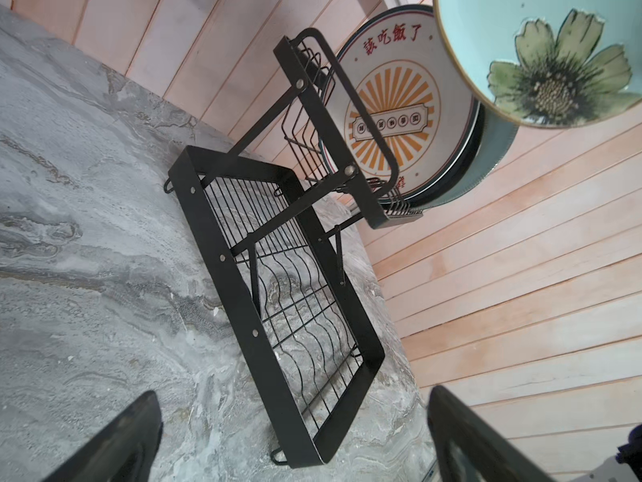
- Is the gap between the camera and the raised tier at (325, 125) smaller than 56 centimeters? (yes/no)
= yes
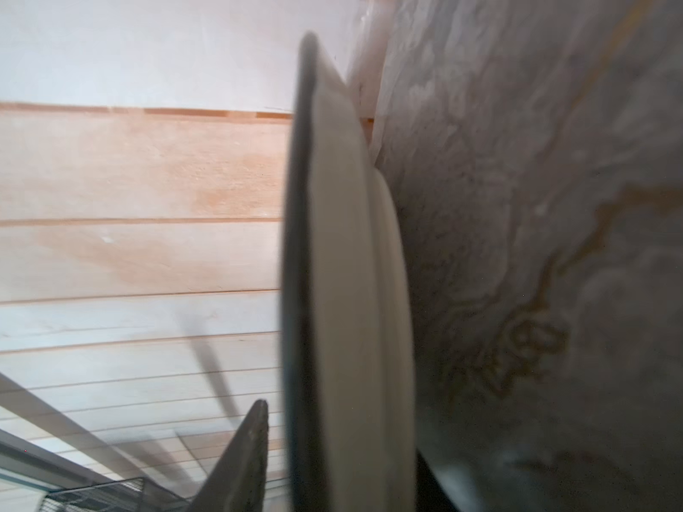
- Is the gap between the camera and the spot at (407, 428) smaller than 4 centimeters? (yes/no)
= no
